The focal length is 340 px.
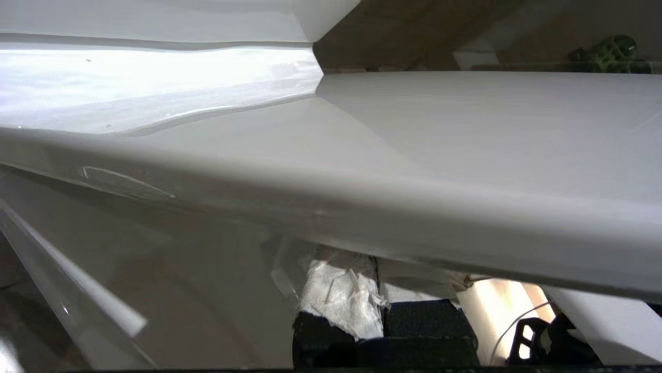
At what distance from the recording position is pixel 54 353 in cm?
52.7

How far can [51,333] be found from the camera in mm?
528
